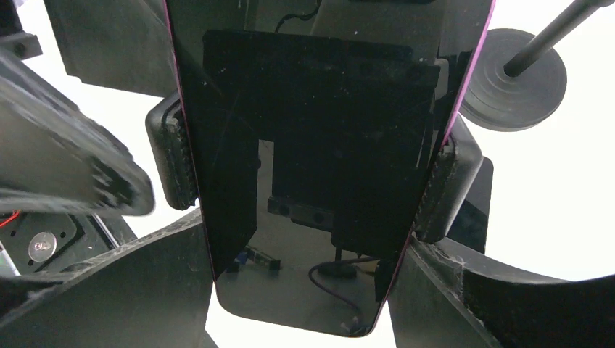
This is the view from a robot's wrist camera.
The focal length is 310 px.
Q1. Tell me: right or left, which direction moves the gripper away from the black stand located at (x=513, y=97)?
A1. left

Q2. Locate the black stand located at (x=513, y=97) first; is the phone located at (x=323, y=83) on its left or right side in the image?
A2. left

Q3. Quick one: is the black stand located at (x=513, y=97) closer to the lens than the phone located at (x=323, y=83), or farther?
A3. farther

